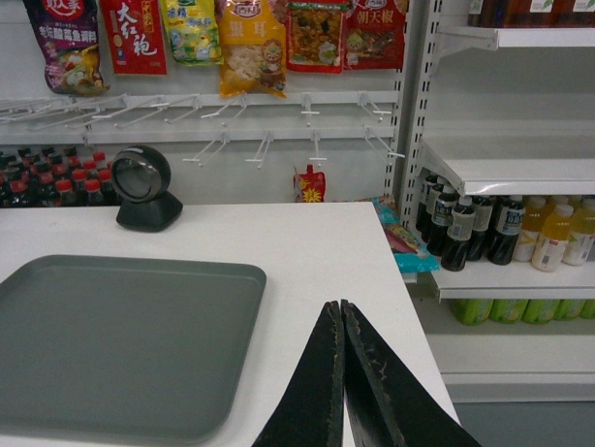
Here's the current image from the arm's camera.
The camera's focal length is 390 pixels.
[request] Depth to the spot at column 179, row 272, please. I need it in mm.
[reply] 541
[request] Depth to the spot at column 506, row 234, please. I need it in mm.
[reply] 1006
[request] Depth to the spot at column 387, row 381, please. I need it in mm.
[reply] 71
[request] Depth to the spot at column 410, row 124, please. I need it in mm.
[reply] 1116
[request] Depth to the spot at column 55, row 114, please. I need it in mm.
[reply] 1068
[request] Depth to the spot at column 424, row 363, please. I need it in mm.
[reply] 401
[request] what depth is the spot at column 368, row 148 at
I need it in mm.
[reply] 1139
